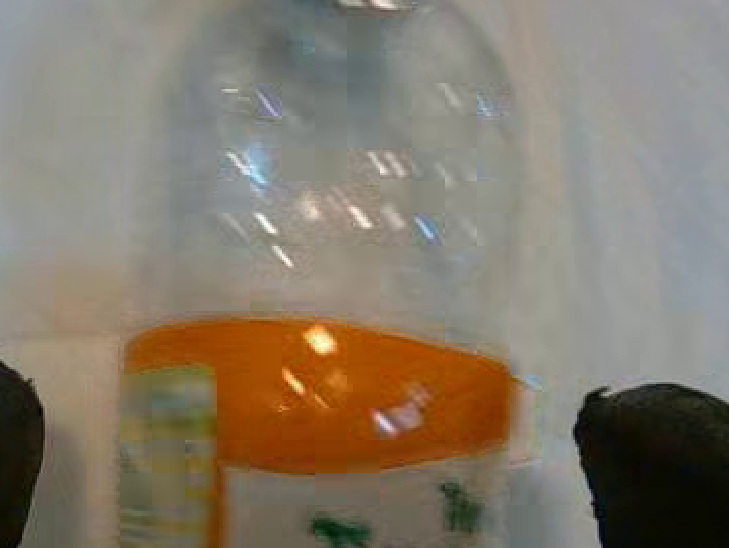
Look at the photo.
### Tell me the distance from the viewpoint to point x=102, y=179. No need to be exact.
Somewhere near 5 in.

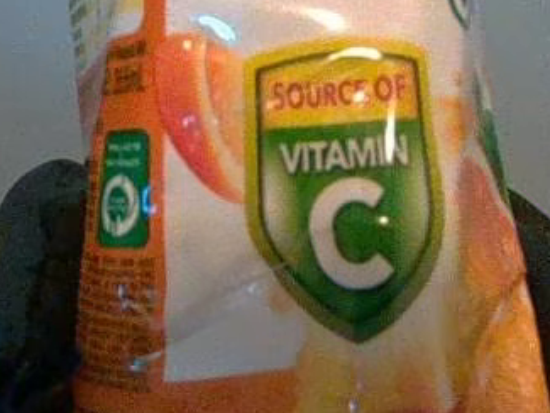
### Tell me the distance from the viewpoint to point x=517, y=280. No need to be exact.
Somewhere near 3 in.

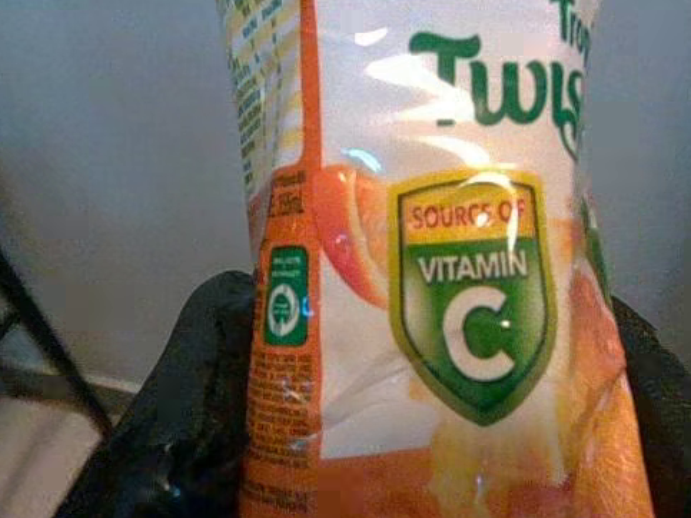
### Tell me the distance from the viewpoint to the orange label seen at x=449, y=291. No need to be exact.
Somewhere near 2 in.

